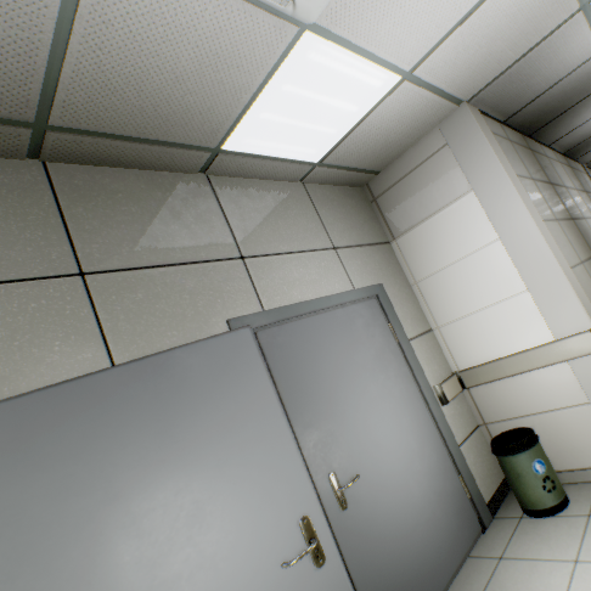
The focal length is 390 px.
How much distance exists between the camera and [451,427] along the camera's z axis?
340 centimetres

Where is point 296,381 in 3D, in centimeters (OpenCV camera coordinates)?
(1, 56, 257)

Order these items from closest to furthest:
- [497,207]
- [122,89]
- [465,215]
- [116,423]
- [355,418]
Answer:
[116,423]
[122,89]
[355,418]
[497,207]
[465,215]

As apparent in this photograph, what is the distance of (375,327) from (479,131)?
75.5 inches

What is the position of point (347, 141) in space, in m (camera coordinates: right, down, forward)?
(0.44, -1.27, 3.16)

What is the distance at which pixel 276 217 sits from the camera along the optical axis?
10.3 feet

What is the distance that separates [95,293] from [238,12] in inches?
59.8

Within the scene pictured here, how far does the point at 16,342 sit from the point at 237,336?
96cm

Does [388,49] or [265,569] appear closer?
[265,569]

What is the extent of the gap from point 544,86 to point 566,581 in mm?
4013

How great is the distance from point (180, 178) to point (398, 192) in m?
2.21

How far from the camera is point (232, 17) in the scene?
1.77 m

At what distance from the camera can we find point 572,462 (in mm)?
3138

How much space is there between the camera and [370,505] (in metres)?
2.52

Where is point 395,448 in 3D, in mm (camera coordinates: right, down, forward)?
(751, 1123, 2864)

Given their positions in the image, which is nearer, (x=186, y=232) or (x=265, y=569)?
(x=265, y=569)

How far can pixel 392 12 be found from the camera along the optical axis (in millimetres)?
2058

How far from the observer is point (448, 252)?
3.62 m

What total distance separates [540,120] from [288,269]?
3711 mm

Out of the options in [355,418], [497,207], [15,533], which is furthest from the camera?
[497,207]

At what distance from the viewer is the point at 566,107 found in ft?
13.9

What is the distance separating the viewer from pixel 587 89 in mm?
3988

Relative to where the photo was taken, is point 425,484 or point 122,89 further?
point 425,484
